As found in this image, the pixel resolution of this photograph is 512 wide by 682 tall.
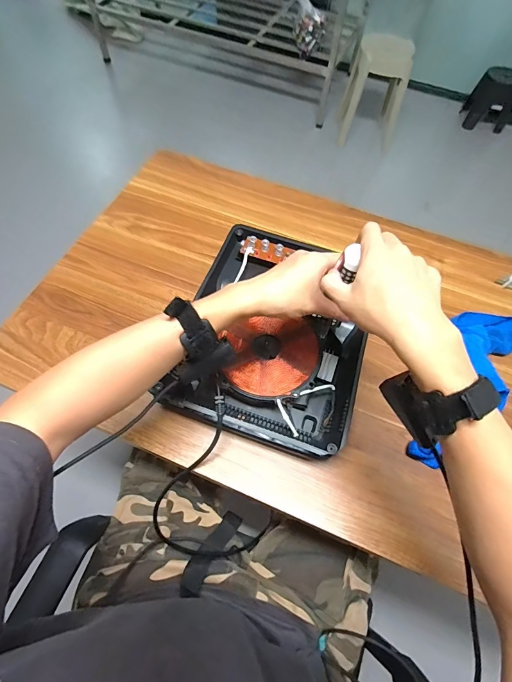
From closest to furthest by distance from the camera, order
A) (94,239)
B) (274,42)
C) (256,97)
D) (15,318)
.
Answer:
1. (15,318)
2. (94,239)
3. (274,42)
4. (256,97)

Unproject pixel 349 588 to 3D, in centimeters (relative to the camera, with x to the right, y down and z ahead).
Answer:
(15.0, 39.6, 57.2)

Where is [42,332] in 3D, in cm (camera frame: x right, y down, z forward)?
(-34.9, -1.3, 58.4)

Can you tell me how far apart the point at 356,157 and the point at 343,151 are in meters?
0.089

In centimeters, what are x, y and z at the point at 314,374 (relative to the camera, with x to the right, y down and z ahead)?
(8.2, 4.7, 50.7)

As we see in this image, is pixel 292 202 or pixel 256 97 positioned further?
pixel 256 97

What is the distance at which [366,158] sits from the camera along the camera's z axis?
6.745ft

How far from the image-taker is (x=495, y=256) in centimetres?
73.0

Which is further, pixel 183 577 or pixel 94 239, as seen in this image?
pixel 94 239

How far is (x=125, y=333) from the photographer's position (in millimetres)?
351

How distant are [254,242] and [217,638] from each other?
532 millimetres

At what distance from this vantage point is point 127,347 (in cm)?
34.0

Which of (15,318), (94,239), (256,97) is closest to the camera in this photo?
(15,318)

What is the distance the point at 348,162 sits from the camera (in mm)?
2128

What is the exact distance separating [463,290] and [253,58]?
2.198m

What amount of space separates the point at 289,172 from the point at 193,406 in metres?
2.266

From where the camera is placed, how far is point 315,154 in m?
2.255

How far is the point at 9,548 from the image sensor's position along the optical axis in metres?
0.266

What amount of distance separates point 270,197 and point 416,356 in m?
0.561

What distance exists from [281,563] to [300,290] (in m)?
0.475

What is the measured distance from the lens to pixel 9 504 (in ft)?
0.879

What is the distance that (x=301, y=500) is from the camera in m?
0.481
